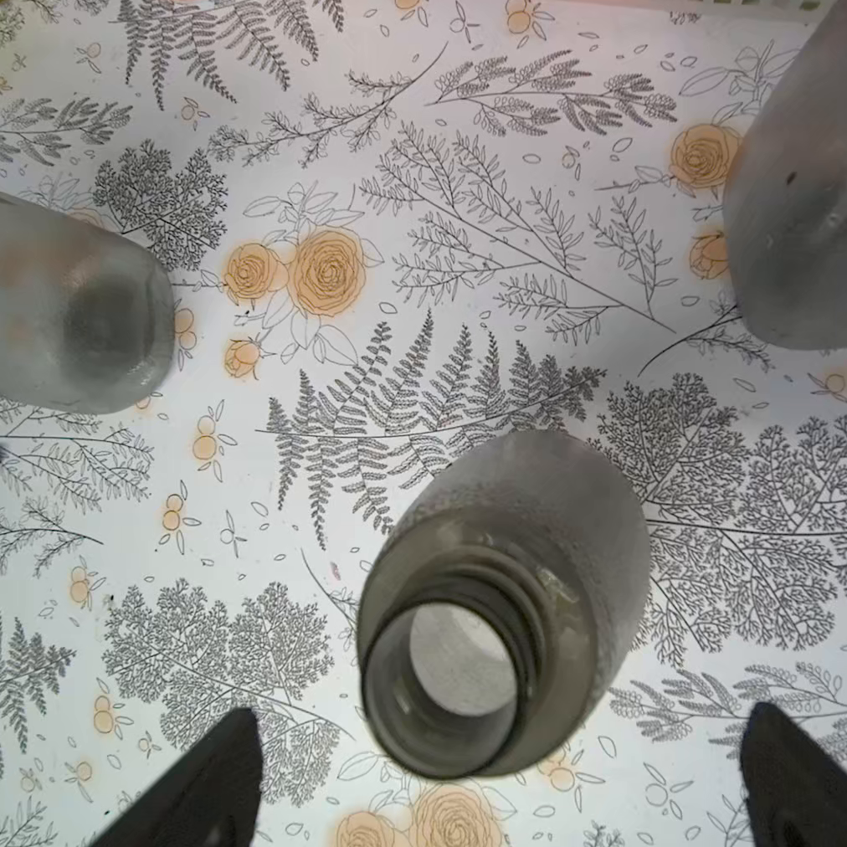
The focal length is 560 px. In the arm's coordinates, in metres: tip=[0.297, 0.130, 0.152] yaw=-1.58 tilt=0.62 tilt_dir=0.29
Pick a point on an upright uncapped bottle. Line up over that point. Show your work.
Upright uncapped bottle: at (504, 623)
Going straight down, the gripper lands at: (500, 738)
Offset right in the image ≈ 0.003 m
Offset up in the image ≈ 0.020 m
Image right, in the arm's axes = (cos(yaw), sin(yaw)) = (cos(-1.58), sin(-1.58)) = (-0.009, -1.000)
Image up, in the arm's axes = (-sin(yaw), cos(yaw)) = (1.000, -0.009)
Move = offset right * image right + offset up * image up = 0.003 * (-0.009, -1.000) + 0.020 * (1.000, -0.009) = (0.020, -0.003) m
Goal = tip + move = (0.297, 0.130) + (0.020, -0.003) = (0.317, 0.127) m
Distance to move = sqrt(0.020^2 + (-0.003)^2) = 0.02022 m
Already lined up (within 0.02 m)? 0.02022 >= 0.02, so no
